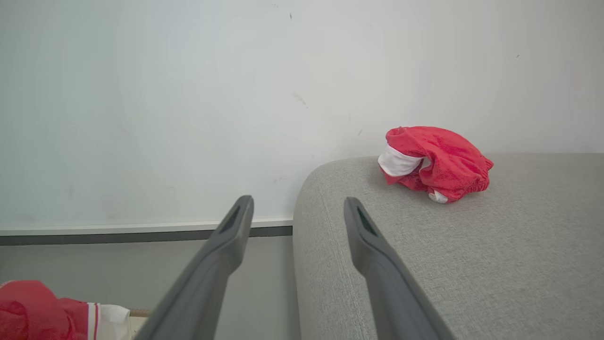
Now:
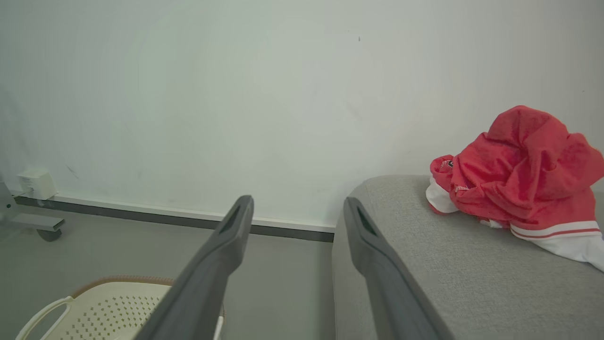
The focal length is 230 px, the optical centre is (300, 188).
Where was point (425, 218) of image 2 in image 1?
[374, 202]
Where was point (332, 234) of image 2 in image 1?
[290, 227]
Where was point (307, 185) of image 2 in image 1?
[260, 180]
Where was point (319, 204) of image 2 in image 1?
[276, 198]
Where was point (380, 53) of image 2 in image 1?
[314, 31]
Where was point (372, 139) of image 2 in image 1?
[319, 124]
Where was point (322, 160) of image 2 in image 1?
[271, 152]
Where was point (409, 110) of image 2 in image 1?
[353, 91]
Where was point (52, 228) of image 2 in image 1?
out of view
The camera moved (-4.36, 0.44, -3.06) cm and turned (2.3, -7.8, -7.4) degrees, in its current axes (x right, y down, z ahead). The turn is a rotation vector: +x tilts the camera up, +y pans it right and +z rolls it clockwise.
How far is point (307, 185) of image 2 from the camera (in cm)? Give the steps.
In image 1: (260, 180)
Lens distortion: small
Corrected for the turn = (260, 180) rotated by (-2.3, 7.8, 7.4) degrees = (292, 186)
Parallax in x = 292 - 307 = -15 px
Pixels from centre = 292 - 300 = -8 px
Depth = (focal length × move right - pixels from centre × move ahead) / parallax = (230 × (-4.36) - (-8) × (-3.06)) / (-15) = (-1002.8 - 24.48) / (-15) = -1027.28 / (-15) = 68.5 cm
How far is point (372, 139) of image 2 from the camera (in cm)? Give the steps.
In image 1: (319, 124)
Lens distortion: small
Corrected for the turn = (319, 124) rotated by (-2.3, 7.8, 7.4) degrees = (358, 138)
Parallax in x = 358 - 372 = -14 px
Pixels from centre = 358 - 300 = 58 px
Depth = (focal length × move right - pixels from centre × move ahead) / parallax = (230 × (-4.36) - 58 × (-3.06)) / (-14) = (-1002.8 - (-177.48)) / (-14) = -825.32 / (-14) = 59.0 cm
